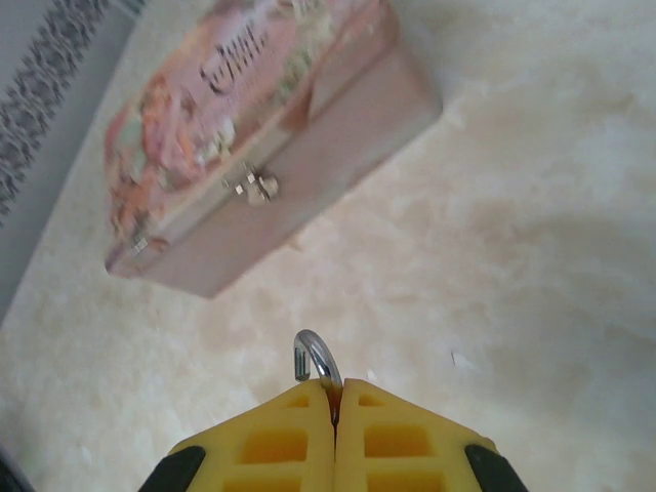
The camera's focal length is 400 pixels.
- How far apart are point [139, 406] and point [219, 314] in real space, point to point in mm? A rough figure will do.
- 112 mm
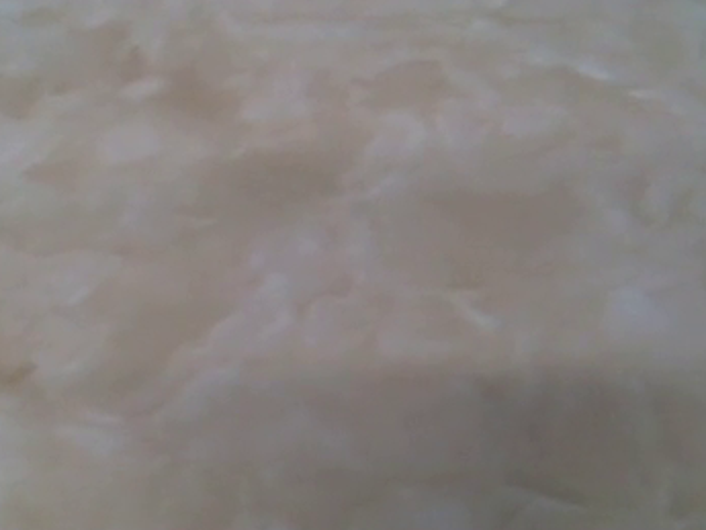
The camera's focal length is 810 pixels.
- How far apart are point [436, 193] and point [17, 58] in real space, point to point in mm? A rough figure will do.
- 187 mm
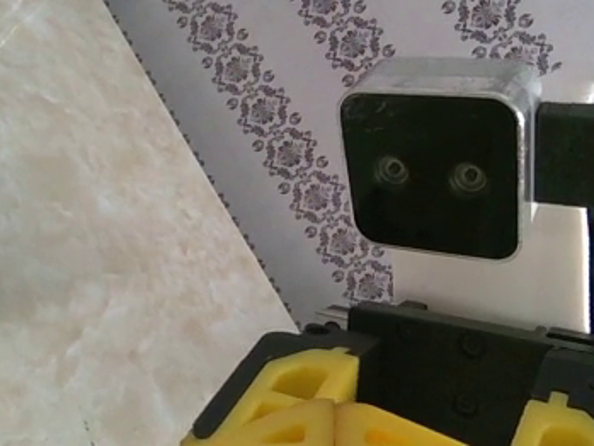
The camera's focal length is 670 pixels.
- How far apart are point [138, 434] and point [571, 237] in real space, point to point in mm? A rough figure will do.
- 380 mm
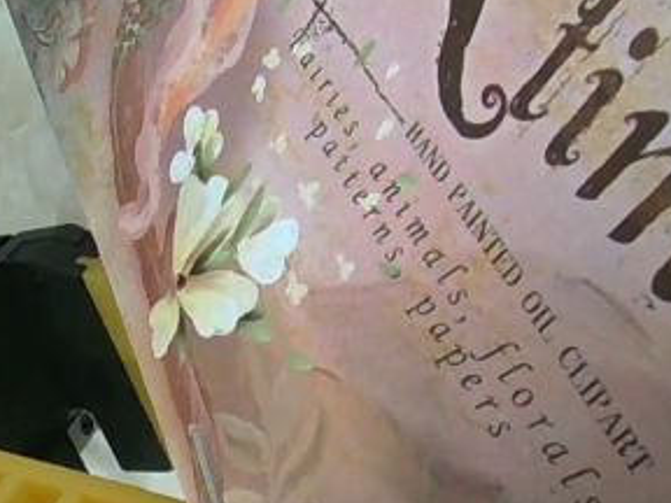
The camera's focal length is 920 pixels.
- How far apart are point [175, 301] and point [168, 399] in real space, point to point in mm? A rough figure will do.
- 14 mm
